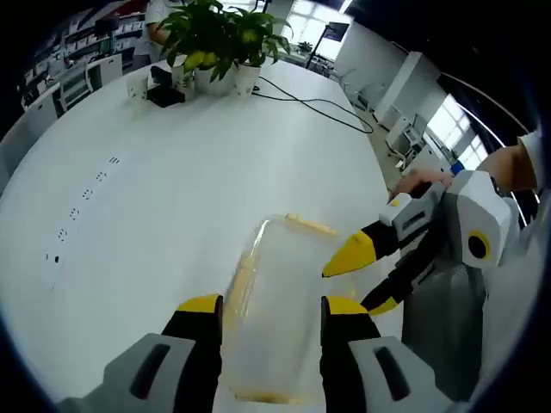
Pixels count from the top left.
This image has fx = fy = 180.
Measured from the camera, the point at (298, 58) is 242.6 centimetres away.
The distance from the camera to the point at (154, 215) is 21.2 centimetres.
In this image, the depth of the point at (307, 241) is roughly 26.3 centimetres.
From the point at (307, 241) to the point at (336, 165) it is 22.7 centimetres.
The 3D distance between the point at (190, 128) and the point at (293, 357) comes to 43.4 centimetres.
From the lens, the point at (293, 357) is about 16.6 centimetres away.
